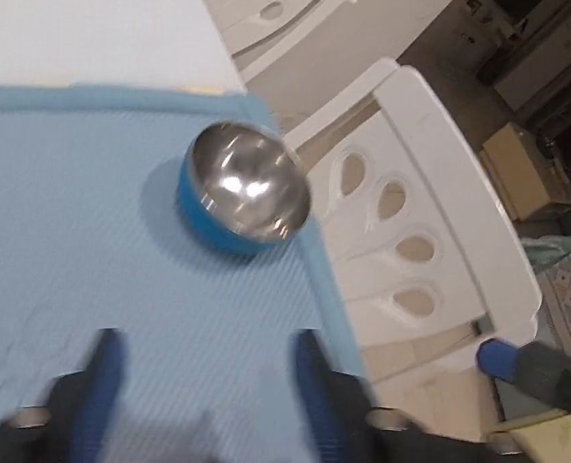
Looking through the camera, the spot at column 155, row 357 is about 27.3 centimetres away.
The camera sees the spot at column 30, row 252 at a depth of 25.1 centimetres.
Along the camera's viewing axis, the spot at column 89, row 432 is 7.7 centimetres out.
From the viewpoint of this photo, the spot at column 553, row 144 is 268.8 centimetres away.
